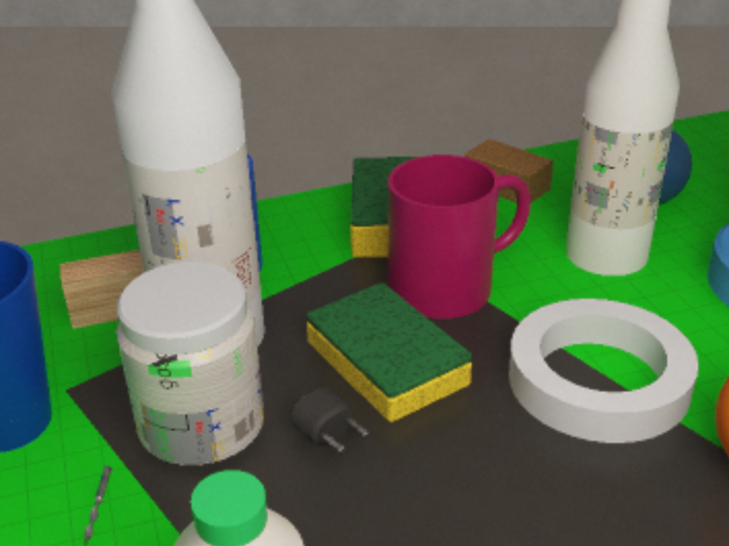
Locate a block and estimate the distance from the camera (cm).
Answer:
(97, 285), 65.9 cm

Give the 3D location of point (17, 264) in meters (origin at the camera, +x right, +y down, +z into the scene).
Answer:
(-0.209, -0.005, 0.560)

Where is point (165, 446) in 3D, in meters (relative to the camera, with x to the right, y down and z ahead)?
(-0.116, 0.101, 0.546)

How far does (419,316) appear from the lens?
63.4 centimetres

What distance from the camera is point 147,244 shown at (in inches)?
23.17

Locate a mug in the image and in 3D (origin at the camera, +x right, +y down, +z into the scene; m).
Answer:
(447, 240), at (0.055, -0.022, 0.637)

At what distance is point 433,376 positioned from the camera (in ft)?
1.926

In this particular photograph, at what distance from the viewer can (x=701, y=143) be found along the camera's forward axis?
2.898 ft

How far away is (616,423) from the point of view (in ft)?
1.847

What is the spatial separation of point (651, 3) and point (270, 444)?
1.193 feet

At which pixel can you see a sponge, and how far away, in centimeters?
(388, 351), 60.4 centimeters

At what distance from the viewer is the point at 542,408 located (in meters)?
0.581

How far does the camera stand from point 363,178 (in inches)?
30.39

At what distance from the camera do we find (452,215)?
0.626 metres
